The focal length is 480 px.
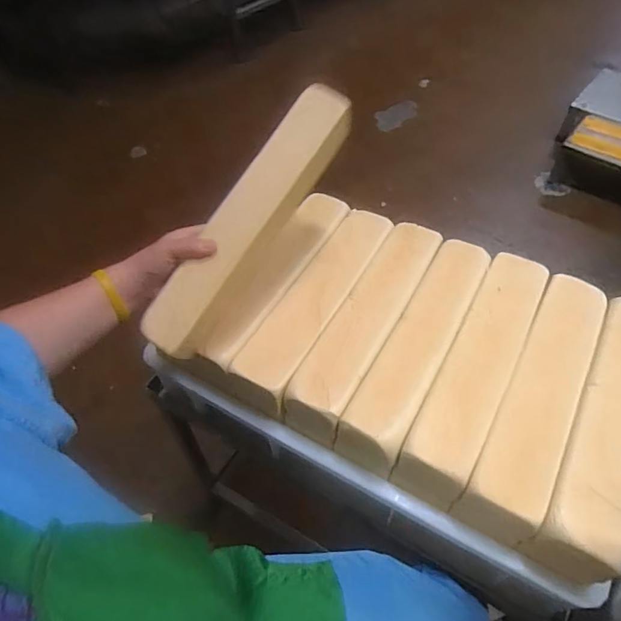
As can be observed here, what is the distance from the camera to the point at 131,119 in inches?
70.31

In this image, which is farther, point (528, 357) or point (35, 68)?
point (35, 68)

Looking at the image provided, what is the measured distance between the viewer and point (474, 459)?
0.529 metres

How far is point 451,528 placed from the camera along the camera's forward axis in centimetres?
55.3

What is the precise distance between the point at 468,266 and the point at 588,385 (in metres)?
0.218

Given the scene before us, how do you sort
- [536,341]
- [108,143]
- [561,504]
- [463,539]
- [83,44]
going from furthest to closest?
1. [108,143]
2. [83,44]
3. [536,341]
4. [463,539]
5. [561,504]

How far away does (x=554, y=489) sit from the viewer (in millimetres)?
498

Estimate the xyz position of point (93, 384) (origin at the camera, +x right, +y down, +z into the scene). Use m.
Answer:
(-0.560, 0.192, 1.243)

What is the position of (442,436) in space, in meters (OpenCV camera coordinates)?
(0.151, 0.144, 0.550)

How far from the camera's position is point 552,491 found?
49.7 centimetres

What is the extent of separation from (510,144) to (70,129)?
1.737 metres

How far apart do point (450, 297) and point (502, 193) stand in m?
1.342

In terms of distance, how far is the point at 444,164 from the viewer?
2.020 metres

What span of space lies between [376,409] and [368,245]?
0.855 feet

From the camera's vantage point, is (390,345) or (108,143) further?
(108,143)

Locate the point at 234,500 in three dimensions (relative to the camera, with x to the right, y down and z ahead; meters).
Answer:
(-0.167, 0.417, 1.054)

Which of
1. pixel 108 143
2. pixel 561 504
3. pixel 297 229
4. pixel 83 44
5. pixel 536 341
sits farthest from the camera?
pixel 108 143

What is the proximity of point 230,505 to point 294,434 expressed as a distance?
53.5cm

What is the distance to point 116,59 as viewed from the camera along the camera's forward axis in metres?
1.599

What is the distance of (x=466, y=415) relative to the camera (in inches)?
22.27

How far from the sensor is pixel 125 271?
0.517 meters

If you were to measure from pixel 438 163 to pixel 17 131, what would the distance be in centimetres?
163.9

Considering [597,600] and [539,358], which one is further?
[539,358]
